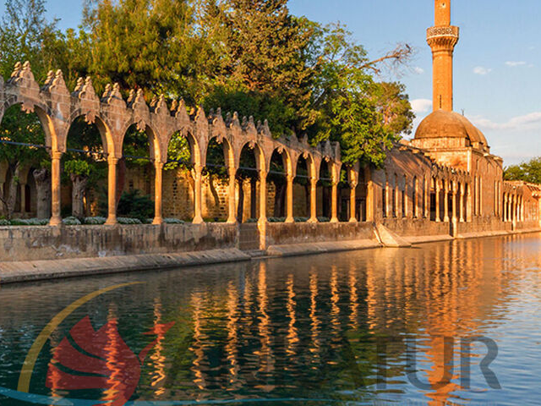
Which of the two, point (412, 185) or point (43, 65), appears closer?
point (43, 65)

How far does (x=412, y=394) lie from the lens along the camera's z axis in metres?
6.82

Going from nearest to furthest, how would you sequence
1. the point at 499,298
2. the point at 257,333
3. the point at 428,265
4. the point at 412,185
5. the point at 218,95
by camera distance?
the point at 257,333
the point at 499,298
the point at 428,265
the point at 218,95
the point at 412,185

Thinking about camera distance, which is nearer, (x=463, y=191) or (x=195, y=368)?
(x=195, y=368)

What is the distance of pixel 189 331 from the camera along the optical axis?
10.2 metres

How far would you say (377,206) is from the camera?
136ft

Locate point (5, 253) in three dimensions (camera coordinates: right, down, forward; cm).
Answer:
(-683, 130, 1712)

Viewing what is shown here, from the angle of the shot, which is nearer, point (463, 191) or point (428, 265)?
point (428, 265)

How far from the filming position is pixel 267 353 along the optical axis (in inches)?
343

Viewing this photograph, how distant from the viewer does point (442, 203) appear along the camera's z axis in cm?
6604

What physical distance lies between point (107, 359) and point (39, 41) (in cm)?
2884

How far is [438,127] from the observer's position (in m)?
69.8

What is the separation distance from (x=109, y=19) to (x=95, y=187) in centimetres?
1668

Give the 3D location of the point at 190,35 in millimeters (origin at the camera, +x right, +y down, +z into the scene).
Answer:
(-4318, -9069, 36218)

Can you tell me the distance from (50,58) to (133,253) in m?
13.6

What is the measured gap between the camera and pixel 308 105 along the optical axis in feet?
110

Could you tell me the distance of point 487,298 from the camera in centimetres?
1474

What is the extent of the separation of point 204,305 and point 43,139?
17661mm

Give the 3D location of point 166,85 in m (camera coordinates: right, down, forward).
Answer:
(-4.67, -5.31, 30.16)

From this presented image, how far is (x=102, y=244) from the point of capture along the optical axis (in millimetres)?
20245

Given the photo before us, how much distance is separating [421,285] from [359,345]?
8.43 meters

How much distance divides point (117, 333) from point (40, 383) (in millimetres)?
2860

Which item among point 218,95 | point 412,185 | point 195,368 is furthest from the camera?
point 412,185
